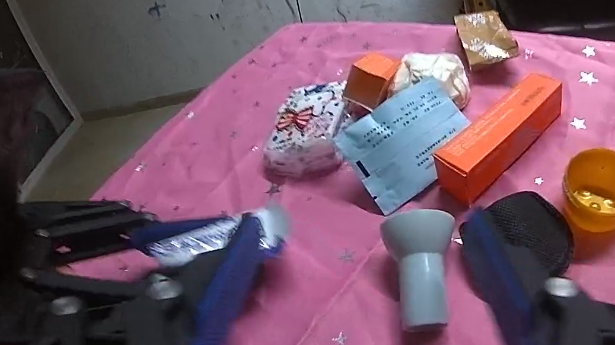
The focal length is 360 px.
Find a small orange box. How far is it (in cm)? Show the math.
Pixel: (372, 80)
Edge pixels: (349, 70), (389, 87)
Apparent size = sqrt((389 - 349)^2 + (87 - 70)^2) = 43 px
Actual size: about 2.7 cm
Depth = focal length * actual size / apparent size = 360 * 2.7 / 43 = 22.6 cm
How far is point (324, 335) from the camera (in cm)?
14.2
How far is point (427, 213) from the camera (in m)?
0.144
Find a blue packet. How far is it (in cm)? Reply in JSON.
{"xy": [397, 150], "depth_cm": 19.0}
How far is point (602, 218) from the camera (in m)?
0.129
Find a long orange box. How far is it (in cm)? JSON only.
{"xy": [499, 139], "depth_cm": 17.1}
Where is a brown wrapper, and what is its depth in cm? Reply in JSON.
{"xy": [484, 41], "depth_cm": 25.4}
